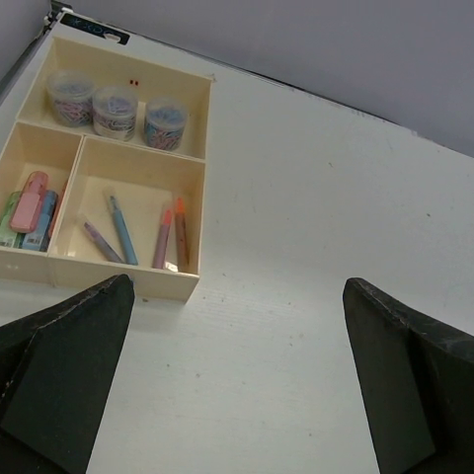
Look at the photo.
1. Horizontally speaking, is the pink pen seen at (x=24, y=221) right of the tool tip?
Nope.
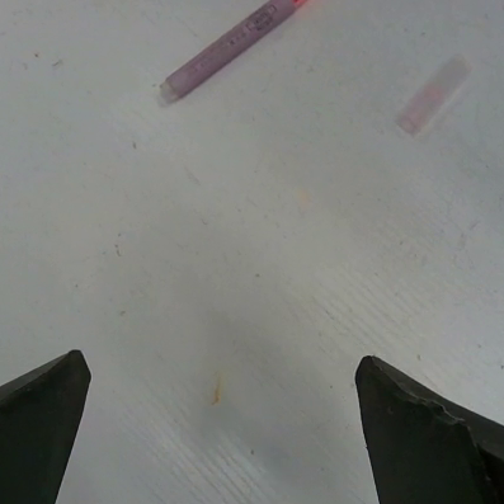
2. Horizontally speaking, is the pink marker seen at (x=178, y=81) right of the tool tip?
Nope.
